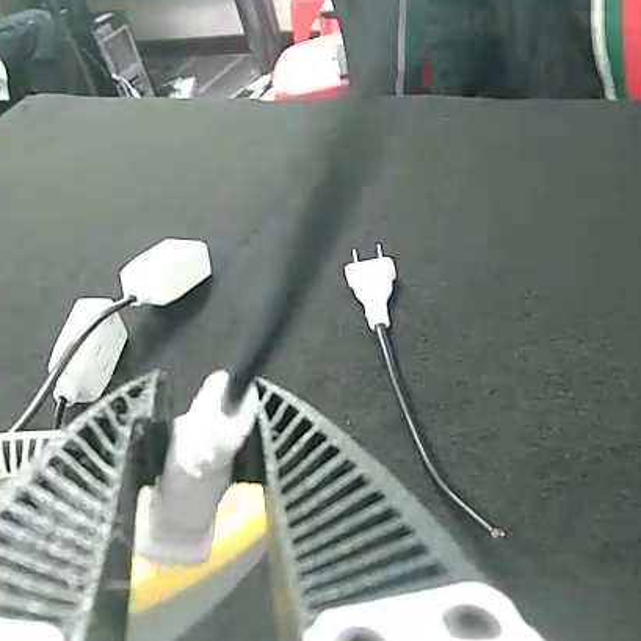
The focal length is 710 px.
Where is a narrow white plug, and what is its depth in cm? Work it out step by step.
Location: (207, 438)
Edges: (166, 458), (229, 480)
Apparent size = √((229 − 166)² + (480 − 458)²) = 67 px
Physical size ≈ 1.1 cm
Distance = focal length × physical size / apparent size = 710 × 1.1 / 67 = 11.7 cm
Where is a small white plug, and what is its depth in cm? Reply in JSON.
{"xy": [159, 276], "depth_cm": 37.0}
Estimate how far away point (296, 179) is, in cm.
45.1
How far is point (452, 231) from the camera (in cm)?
36.3
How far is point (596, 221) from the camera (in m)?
0.34
